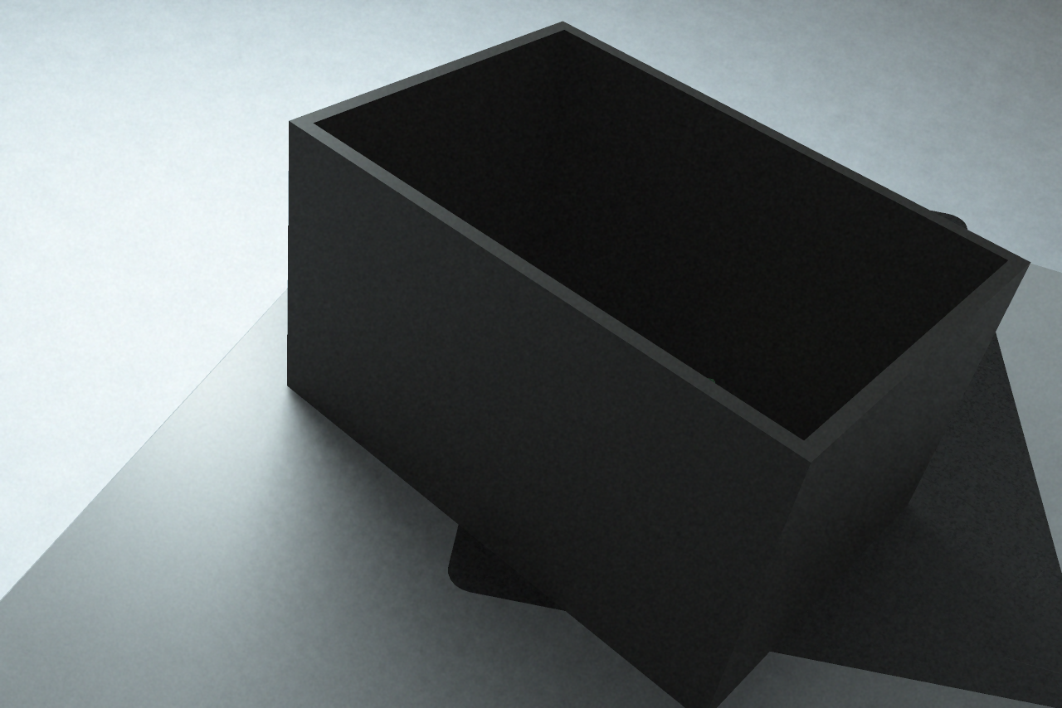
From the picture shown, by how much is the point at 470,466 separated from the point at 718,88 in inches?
83.87

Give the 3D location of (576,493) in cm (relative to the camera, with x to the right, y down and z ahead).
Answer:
(2.6, 8.1, 68.8)

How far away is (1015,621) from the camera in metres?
0.791

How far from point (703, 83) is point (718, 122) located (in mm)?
1976

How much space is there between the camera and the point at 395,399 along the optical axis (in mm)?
776

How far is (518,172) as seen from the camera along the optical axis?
3.057 feet

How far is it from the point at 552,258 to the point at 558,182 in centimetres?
7.1

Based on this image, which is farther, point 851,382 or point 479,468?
point 851,382

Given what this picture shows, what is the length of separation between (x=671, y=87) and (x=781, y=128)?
73.17 inches

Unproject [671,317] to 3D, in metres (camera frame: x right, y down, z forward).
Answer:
(0.110, -0.028, 0.927)

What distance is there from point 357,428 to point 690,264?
0.277 metres

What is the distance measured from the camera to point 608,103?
2.882 ft

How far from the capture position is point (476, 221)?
3.032 ft

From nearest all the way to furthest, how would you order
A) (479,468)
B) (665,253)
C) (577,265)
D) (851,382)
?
(479,468), (851,382), (665,253), (577,265)

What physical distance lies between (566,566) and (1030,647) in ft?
1.035

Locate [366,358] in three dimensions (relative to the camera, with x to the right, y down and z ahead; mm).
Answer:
(-108, 3, 779)

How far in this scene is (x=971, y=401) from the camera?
0.964 m

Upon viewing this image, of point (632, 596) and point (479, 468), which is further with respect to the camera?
point (479, 468)

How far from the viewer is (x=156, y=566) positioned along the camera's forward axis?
0.729m

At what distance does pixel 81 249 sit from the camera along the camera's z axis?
6.389ft

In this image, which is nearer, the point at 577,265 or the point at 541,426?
the point at 541,426

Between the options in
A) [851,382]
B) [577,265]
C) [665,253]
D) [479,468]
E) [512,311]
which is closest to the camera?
[512,311]

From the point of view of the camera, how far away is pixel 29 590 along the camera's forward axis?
0.703m
